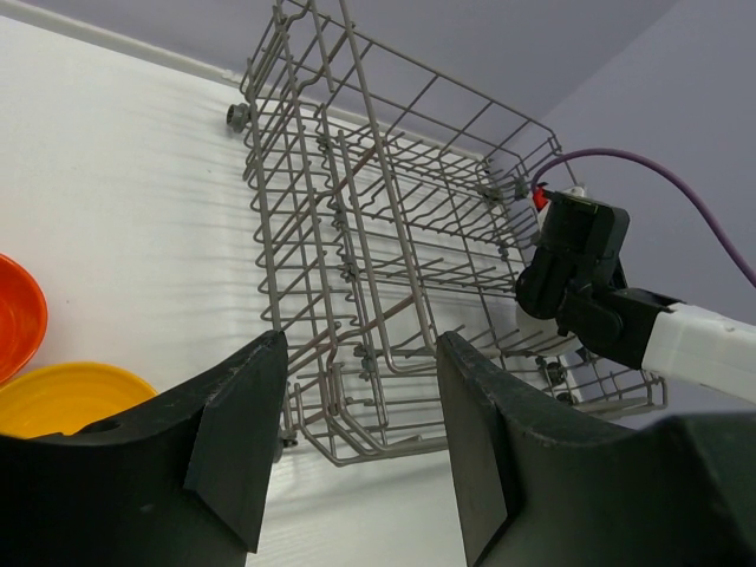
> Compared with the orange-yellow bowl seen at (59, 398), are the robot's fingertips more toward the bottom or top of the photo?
top
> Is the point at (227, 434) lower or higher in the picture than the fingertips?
lower
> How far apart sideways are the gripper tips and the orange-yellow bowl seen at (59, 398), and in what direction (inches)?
8.3 left
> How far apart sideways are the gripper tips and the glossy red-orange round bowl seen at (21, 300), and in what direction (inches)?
9.6 left
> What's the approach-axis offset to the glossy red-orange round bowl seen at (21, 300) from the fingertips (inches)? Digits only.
4.5
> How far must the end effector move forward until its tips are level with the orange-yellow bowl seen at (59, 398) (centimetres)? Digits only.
5.6
